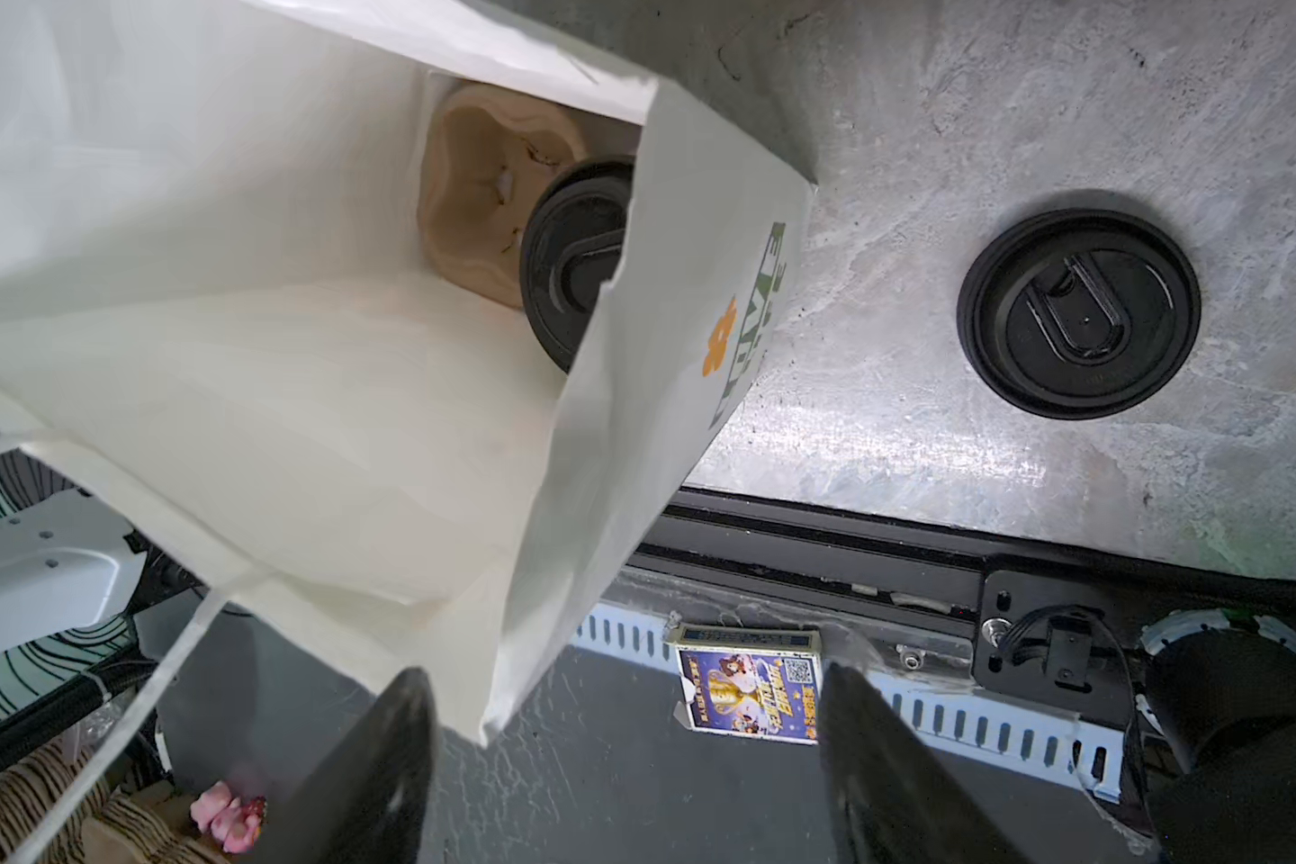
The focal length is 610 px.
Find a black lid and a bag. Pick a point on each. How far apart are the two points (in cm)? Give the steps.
Black lid: at (1082, 290), depth ≈ 26.2 cm
Bag: at (152, 106), depth ≈ 21.0 cm
Difference across the image ≈ 36.4 cm
Depth difference = 26.2 - 21.0 = 5.2 cm
Straight-line distance = sqrt(difference across the image^2 + depth difference^2) = sqrt(36.4^2 + 5.2^2) = 36.8 cm
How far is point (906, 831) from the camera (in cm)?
6.3
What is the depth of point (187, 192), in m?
0.227
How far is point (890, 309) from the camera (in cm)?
31.8
